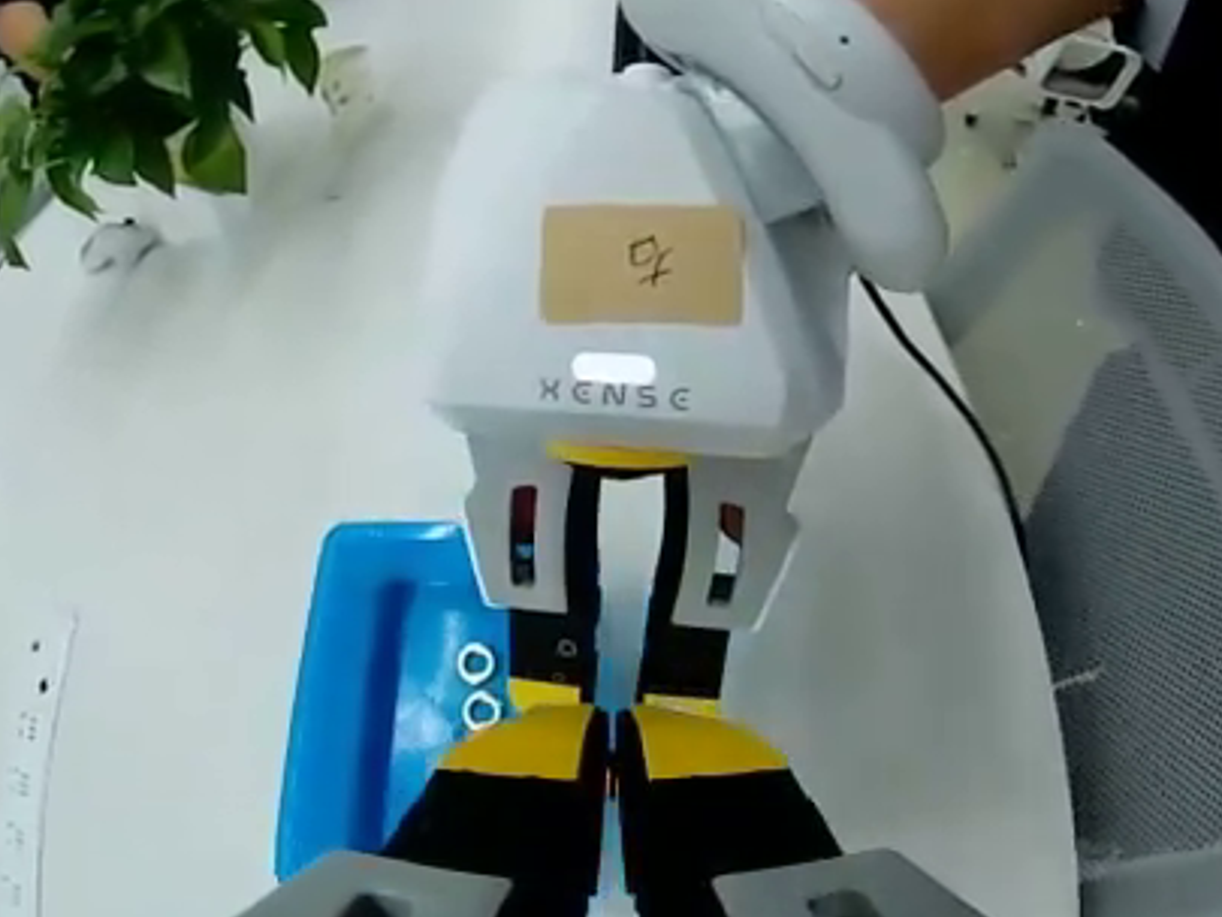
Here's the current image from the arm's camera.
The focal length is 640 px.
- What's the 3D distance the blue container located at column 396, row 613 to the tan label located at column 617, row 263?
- 26.6 centimeters
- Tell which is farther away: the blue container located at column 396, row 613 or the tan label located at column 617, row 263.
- the blue container
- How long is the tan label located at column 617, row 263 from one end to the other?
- 2.6 centimeters
